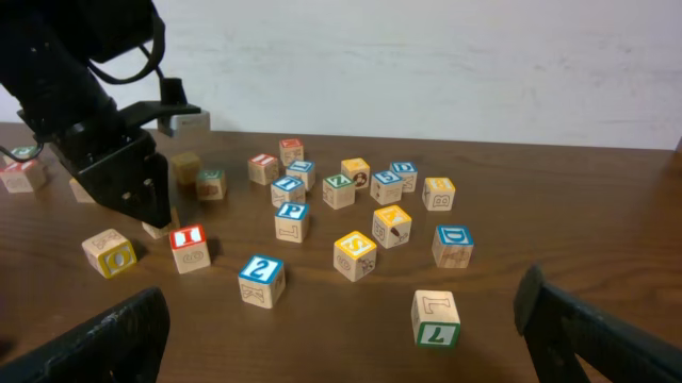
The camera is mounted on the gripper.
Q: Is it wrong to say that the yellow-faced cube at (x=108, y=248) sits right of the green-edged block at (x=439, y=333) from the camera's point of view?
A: Yes.
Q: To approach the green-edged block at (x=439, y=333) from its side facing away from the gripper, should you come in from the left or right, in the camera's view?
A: Right.
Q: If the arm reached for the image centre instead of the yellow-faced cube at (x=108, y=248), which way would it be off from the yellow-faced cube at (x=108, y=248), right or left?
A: Right.
